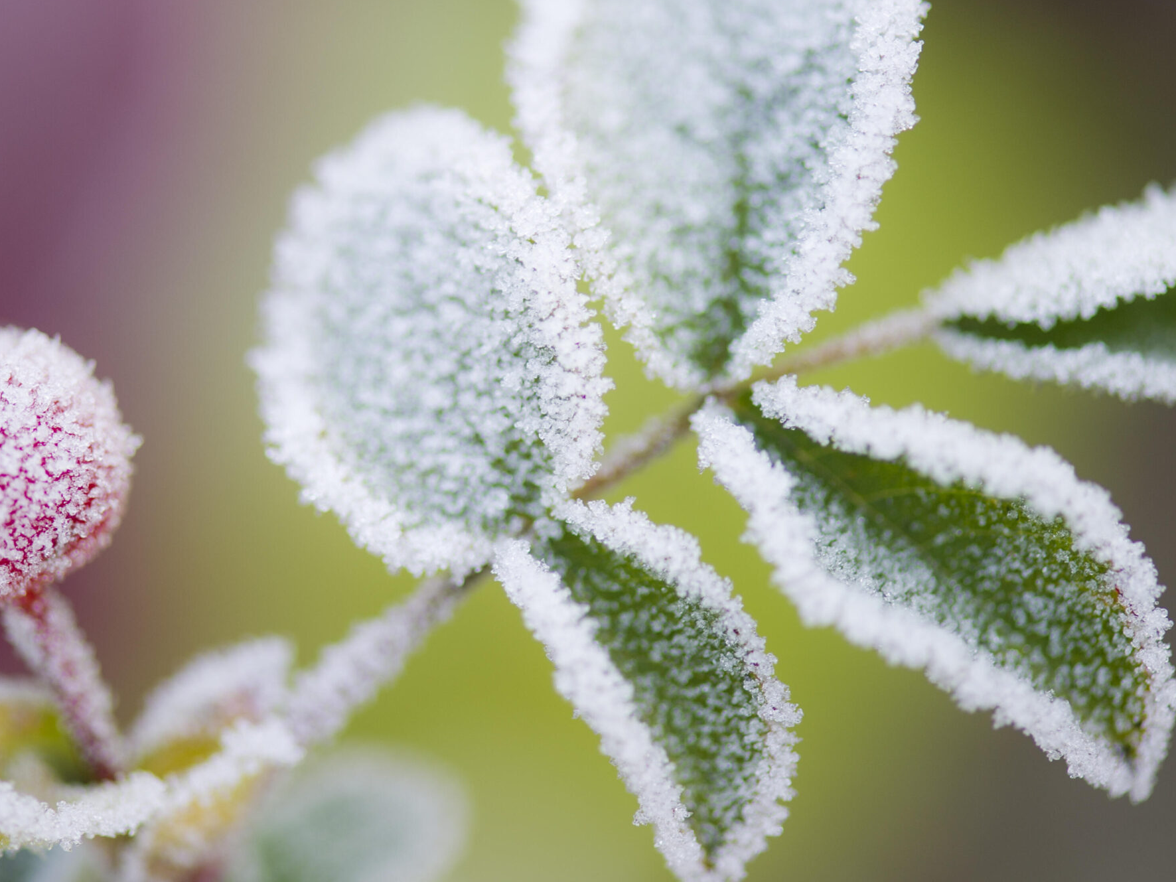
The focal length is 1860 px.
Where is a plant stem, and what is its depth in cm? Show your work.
Location: (443, 595)
Edges: (285, 713), (917, 310)
Size in pixels = sqrt((917 - 285)^2 + (713 - 310)^2) = 750 px
Physical size ≈ 2.3 cm
Distance = focal length * physical size / size in pixels = 1860 * 2.3 / 750 = 5.7 cm
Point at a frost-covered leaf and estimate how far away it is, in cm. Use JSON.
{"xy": [723, 91], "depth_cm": 5.9}
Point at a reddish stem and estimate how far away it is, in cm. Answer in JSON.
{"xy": [68, 673], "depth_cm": 5.8}
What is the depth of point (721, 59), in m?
0.059
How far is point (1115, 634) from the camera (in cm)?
5.4
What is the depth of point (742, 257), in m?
0.058
